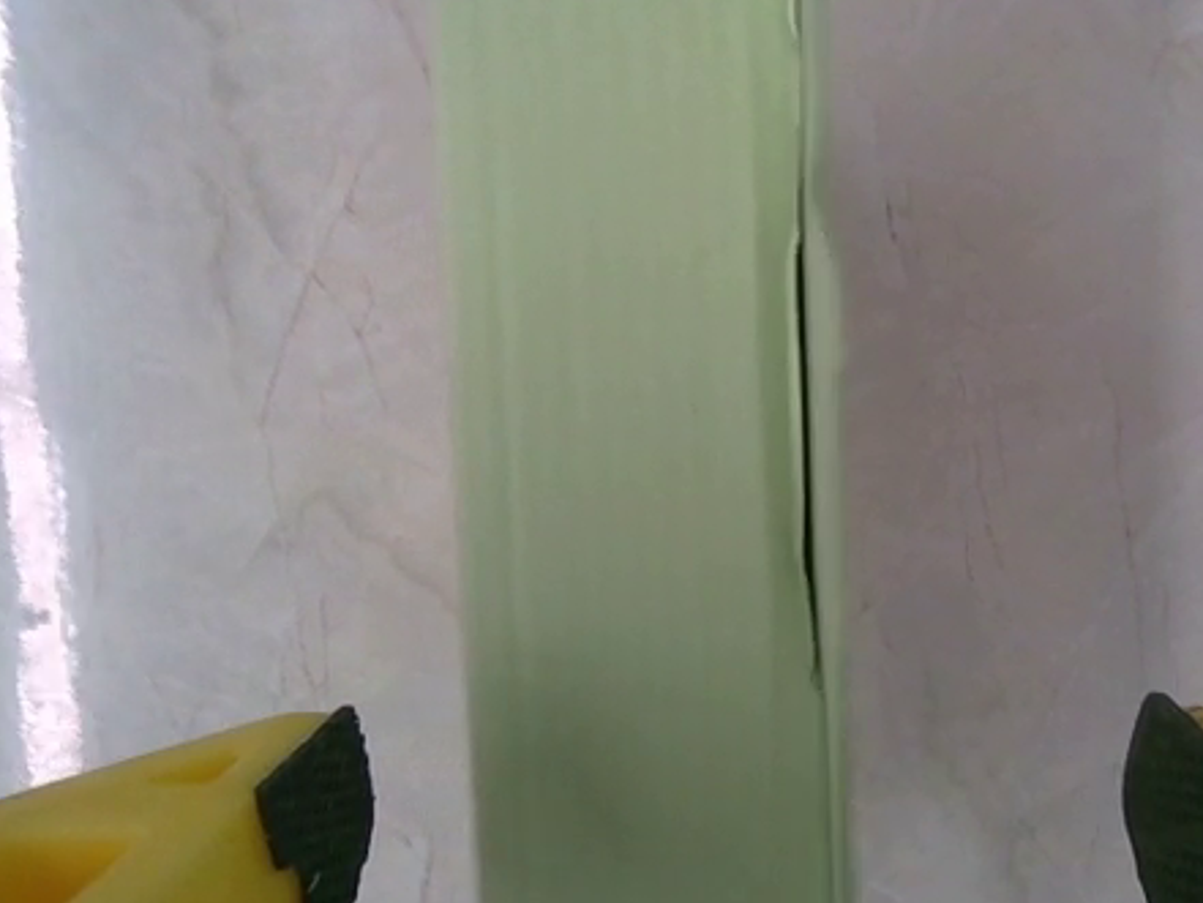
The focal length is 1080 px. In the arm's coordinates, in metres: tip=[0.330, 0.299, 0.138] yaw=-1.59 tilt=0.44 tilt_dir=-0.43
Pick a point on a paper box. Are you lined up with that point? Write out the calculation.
Paper box: pixel (639, 473)
Going straight down, the gripper lands at: (710, 680)
Error right in the picture ≈ -0.006 m
Error up in the picture ≈ 0.022 m
Picture right, in the arm's axes = (cos(yaw), sin(yaw)) = (cos(-1.59), sin(-1.59)) = (-0.019, -1.000)
Picture up, in the arm's axes = (-sin(yaw), cos(yaw)) = (1.000, -0.019)
Move = error right · picture right + error up · picture up = -0.006 · (-0.019, -1.000) + 0.022 · (1.000, -0.019) = (0.022, 0.006) m
New position = tip + move = (0.330, 0.299) + (0.022, 0.006) = (0.352, 0.305) m
Length of the move = √(0.022² + 0.006²) = 0.023 m
Lined up (within 0.02 m)? 0.023 ≥ 0.02, so no
